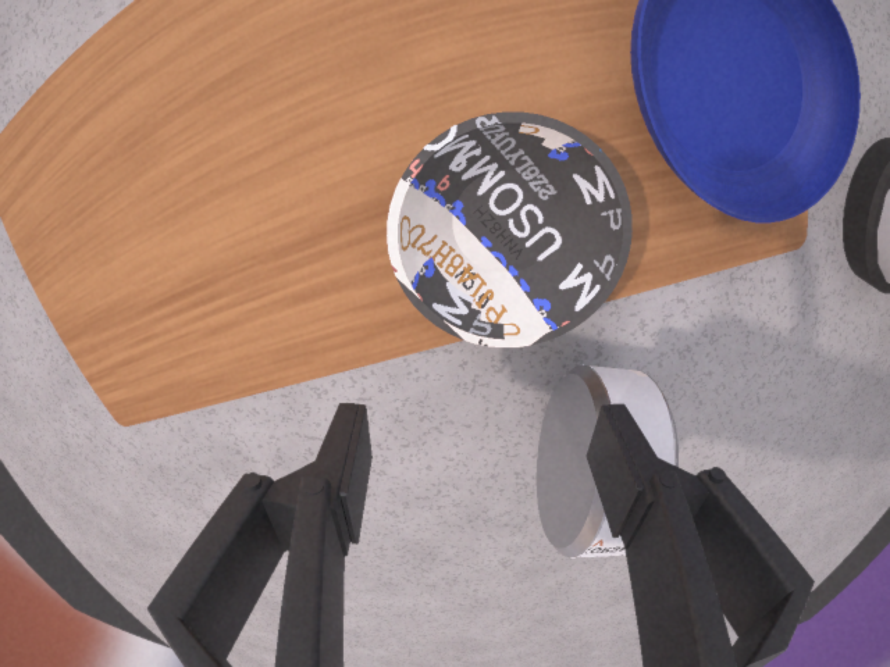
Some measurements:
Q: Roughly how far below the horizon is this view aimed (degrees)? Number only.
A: 60
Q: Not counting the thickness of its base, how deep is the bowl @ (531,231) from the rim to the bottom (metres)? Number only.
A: 0.021
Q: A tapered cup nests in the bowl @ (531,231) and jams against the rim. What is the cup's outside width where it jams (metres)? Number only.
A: 0.079
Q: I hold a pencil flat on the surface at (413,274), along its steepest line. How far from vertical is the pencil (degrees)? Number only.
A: 34
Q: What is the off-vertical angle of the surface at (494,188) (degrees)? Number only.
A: 90
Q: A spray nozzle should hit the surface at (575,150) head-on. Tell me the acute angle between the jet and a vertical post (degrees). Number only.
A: 55
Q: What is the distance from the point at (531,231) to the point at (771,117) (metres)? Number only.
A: 0.125
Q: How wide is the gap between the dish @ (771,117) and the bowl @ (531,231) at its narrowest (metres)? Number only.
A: 0.019
